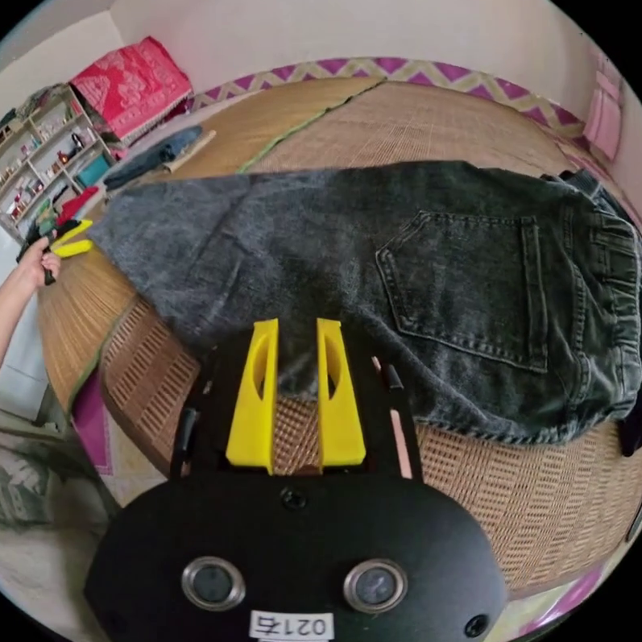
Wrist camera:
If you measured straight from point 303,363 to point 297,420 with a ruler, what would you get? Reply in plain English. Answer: That's roughly 1.9 in.
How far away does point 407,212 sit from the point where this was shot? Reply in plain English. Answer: 9.5 in or so.
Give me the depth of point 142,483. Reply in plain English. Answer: That's 6.5 in.
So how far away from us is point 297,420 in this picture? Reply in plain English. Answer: The camera is 7.2 in from point 297,420.
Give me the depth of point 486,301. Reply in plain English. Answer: It's about 7.2 in away.
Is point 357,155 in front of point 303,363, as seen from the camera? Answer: no
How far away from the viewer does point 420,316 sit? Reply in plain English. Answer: Roughly 7.5 in from the viewpoint.
